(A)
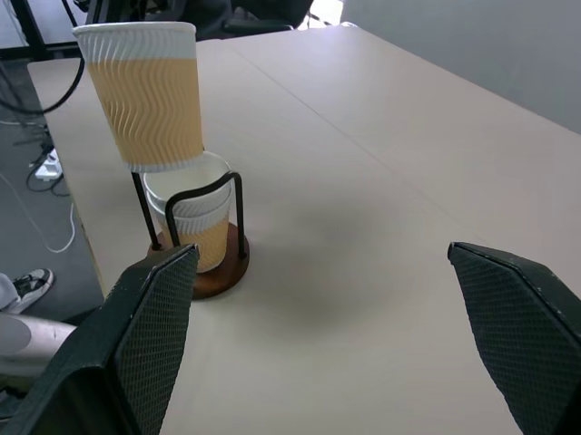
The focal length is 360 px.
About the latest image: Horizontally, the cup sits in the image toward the left.
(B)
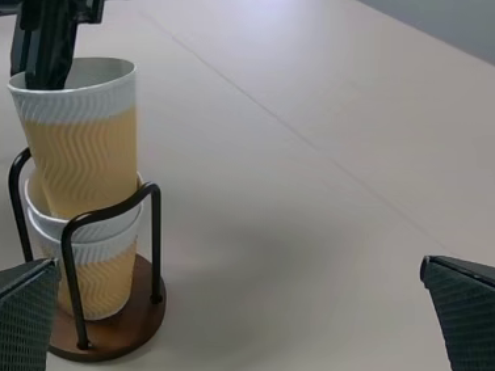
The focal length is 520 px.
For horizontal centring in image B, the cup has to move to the right.
